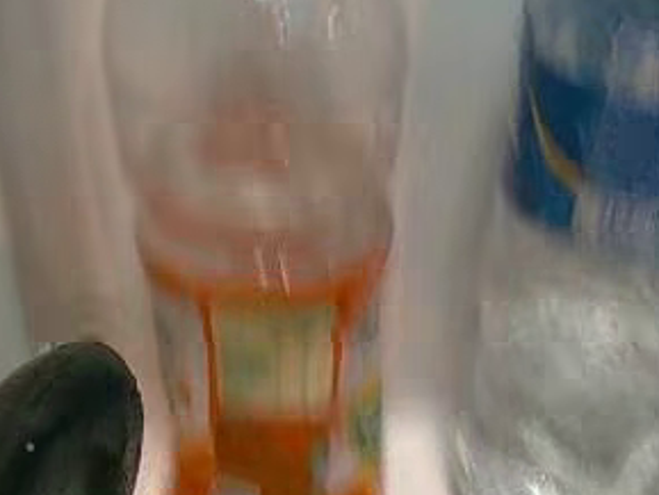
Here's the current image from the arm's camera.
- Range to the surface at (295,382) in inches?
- Around 7.8 inches.
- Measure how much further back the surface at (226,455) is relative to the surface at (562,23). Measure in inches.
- My estimate is 1.5 inches.
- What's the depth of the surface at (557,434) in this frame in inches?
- Roughly 8.9 inches from the viewpoint.
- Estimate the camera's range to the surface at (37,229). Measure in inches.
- It's 8.4 inches away.
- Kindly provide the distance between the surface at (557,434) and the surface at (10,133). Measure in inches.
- Best guess: 5.7 inches.
